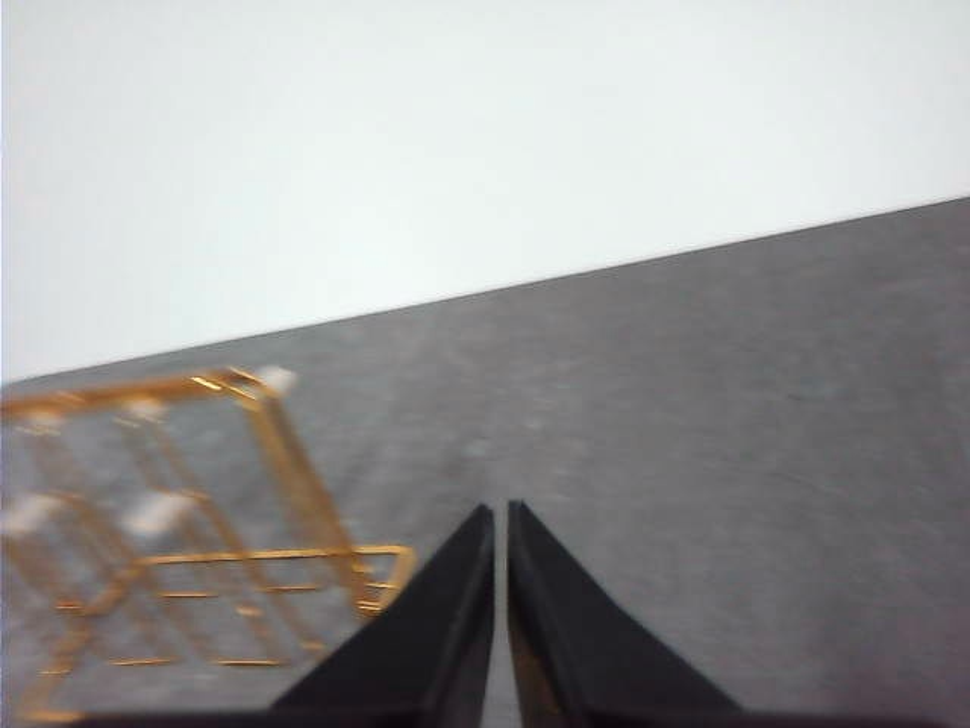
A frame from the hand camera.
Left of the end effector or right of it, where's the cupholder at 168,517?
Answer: left
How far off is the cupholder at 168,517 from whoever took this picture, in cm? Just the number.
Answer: 29.6
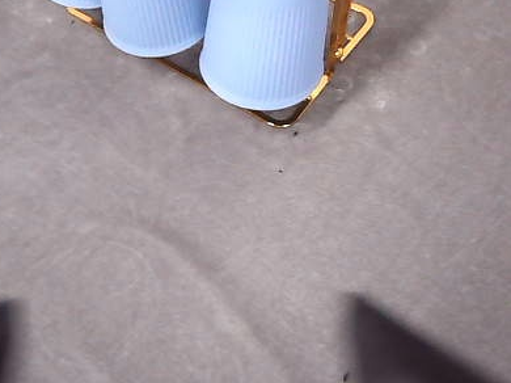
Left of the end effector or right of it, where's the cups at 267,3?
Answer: right
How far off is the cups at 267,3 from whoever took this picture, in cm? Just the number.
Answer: 31.8
